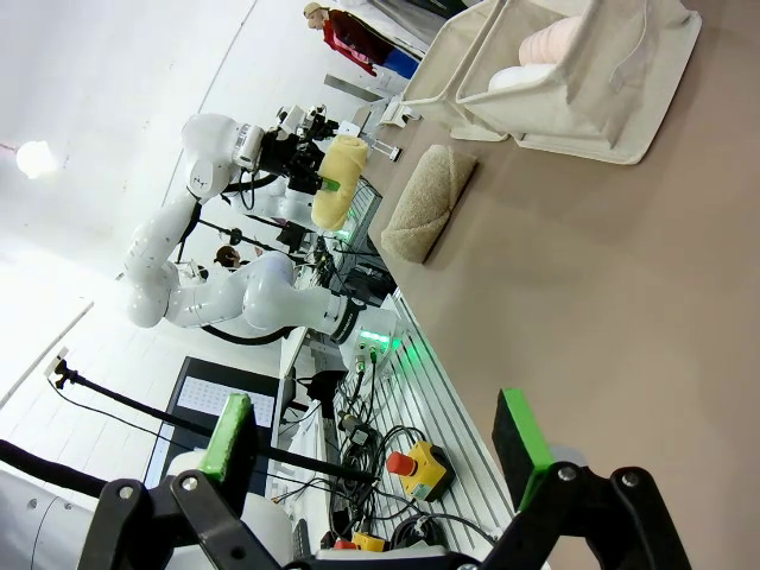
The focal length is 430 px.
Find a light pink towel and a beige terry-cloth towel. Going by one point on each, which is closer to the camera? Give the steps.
Light pink towel: at (548, 46), depth ≈ 46.9 cm
Beige terry-cloth towel: at (425, 204), depth ≈ 71.1 cm
Comparison: 46.9 < 71.1
Closer to the camera: light pink towel
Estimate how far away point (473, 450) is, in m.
0.661
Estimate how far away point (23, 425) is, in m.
1.958
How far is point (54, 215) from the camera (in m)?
3.936
